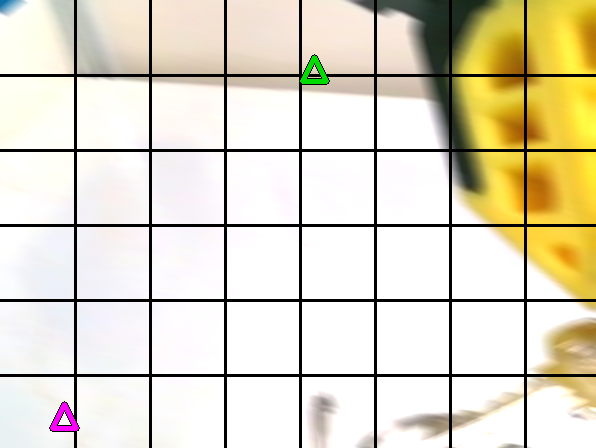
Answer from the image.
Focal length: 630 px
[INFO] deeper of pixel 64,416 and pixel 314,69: pixel 314,69
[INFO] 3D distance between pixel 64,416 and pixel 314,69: 528 mm
